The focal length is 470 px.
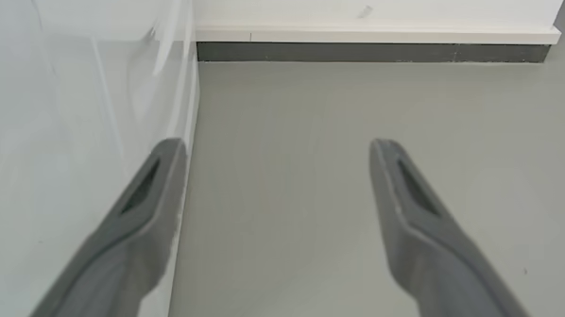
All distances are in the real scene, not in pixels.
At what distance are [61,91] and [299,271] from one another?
1.400ft

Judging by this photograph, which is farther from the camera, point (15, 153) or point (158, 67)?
point (158, 67)

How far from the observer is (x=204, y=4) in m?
0.831

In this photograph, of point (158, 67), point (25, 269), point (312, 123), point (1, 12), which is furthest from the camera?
point (312, 123)

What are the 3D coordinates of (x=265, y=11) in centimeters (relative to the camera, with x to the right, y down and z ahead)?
(-3.3, -27.1, 84.5)

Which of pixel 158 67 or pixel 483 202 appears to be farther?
pixel 483 202

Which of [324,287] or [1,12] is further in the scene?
[324,287]

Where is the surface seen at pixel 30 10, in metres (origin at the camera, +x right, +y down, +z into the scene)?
(-0.104, -0.061, 0.186)

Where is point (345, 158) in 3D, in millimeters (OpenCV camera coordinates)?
(96, -2, 733)

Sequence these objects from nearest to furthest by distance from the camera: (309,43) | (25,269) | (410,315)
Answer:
(25,269) → (410,315) → (309,43)

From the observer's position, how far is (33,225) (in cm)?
28.5

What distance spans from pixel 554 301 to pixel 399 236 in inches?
23.27

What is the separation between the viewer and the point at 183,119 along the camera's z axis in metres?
0.638

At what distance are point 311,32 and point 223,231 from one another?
426 mm

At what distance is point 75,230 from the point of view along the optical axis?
0.290 m

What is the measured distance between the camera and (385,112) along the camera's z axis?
81.5 cm

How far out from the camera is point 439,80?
88.6 cm

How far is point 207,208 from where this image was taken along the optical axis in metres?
0.655

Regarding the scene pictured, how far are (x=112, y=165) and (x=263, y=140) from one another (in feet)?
1.540

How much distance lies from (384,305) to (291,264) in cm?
11.9

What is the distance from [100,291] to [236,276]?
1.713ft

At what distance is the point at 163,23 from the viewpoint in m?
0.479

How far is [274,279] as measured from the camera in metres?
0.581
